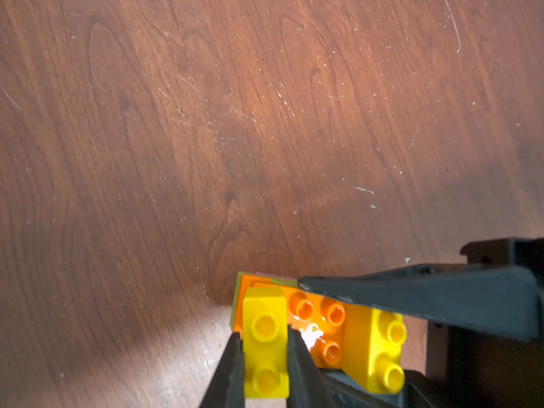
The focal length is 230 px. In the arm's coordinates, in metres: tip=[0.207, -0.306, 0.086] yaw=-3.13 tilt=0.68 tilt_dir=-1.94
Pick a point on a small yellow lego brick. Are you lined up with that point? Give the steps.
Small yellow lego brick: at (265, 304)
Going straight down, the gripper lands at: (266, 338)
Error right in the picture ≈ -0.007 m
Error up in the picture ≈ 0.017 m
Picture right, in the arm's axes = (cos(yaw), sin(yaw)) = (cos(-3.13), sin(-3.13)) = (-1.000, -0.012)
Picture up, in the arm's axes = (-sin(yaw), cos(yaw)) = (0.012, -1.000)
Move = error right × picture right + error up × picture up = -0.007 × (-1.000, -0.012) + 0.017 × (0.012, -1.000) = (0.007, -0.017) m
New position = tip + move = (0.207, -0.306) + (0.007, -0.017) = (0.214, -0.323) m
Length of the move = √(0.007² + (-0.017)²) = 0.018 m
Lined up (within 0.02 m)? 0.018 < 0.02, so yes
